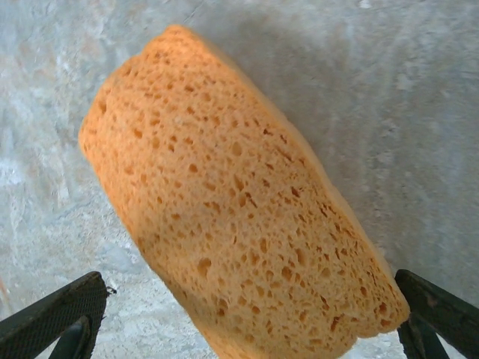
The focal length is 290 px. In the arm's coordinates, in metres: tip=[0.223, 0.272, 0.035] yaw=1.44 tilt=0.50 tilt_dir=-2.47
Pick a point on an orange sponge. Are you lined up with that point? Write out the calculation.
Orange sponge: pixel (238, 206)
Spot straight below the gripper: (248, 286)
Error right in the image ≈ -0.001 m
Error up in the image ≈ 0.028 m
Image right, in the arm's axes = (cos(yaw), sin(yaw)) = (cos(1.44), sin(1.44)) = (0.130, 0.991)
Image up, in the arm's axes = (-sin(yaw), cos(yaw)) = (-0.991, 0.130)
Move = error right * image right + error up * image up = -0.001 * (0.130, 0.991) + 0.028 * (-0.991, 0.130) = (-0.028, 0.003) m
New position = tip + move = (0.223, 0.272) + (-0.028, 0.003) = (0.195, 0.275) m
Length of the move = sqrt((-0.028)^2 + 0.003^2) = 0.028 m
Lined up (within 0.02 m)? 0.028 >= 0.02, so no
